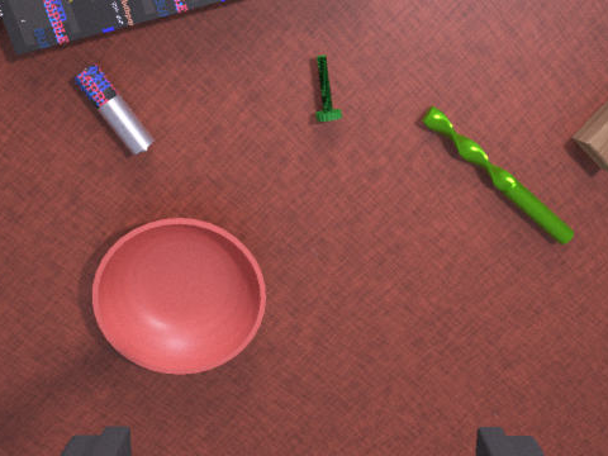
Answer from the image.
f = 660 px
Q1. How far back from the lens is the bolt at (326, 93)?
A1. 36.2 centimetres

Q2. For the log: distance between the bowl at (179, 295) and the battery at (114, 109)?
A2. 11.6 centimetres

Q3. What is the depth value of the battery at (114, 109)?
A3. 34.8 centimetres

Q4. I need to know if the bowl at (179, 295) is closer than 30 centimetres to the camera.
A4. no

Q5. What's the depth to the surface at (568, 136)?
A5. 39.5 centimetres

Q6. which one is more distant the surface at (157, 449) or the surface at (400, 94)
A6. the surface at (157, 449)

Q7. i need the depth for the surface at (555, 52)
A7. 37.7 centimetres

